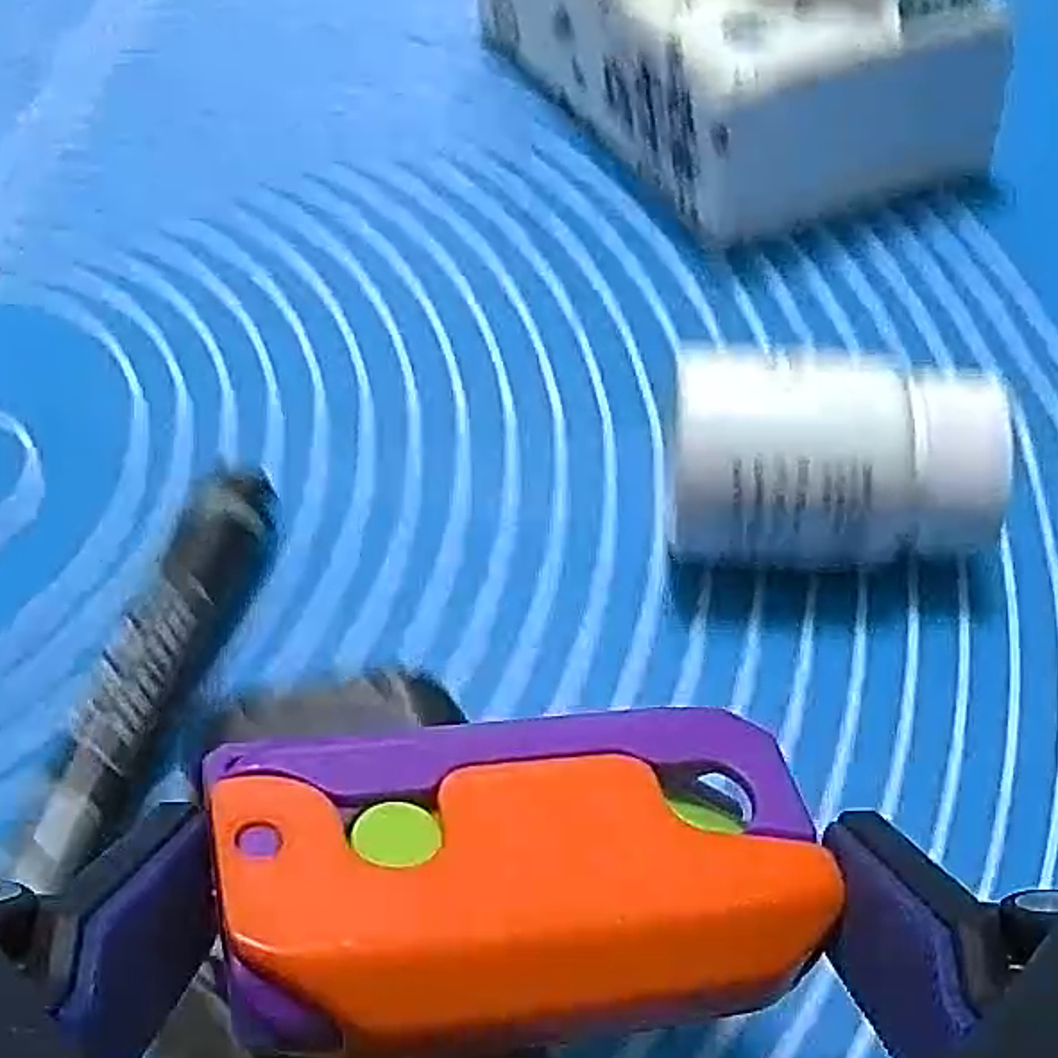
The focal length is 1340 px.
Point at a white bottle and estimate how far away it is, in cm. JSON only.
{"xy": [838, 466], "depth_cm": 22.7}
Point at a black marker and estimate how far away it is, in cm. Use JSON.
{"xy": [158, 663], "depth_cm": 22.6}
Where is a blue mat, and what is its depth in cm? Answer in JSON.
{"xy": [355, 278], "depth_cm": 31.6}
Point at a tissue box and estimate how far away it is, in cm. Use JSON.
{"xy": [740, 63], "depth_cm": 28.3}
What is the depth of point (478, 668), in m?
0.238
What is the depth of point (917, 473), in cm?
22.8
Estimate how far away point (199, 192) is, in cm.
34.1
